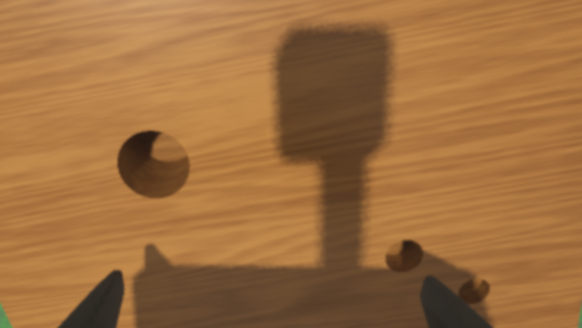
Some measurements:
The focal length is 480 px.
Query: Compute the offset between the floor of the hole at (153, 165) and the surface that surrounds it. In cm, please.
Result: 3.6
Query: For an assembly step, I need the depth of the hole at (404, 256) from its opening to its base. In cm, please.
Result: 1.3
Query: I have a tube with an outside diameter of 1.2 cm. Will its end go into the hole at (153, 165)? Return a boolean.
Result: True
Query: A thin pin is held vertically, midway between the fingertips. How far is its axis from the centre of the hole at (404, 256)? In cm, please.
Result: 5.1
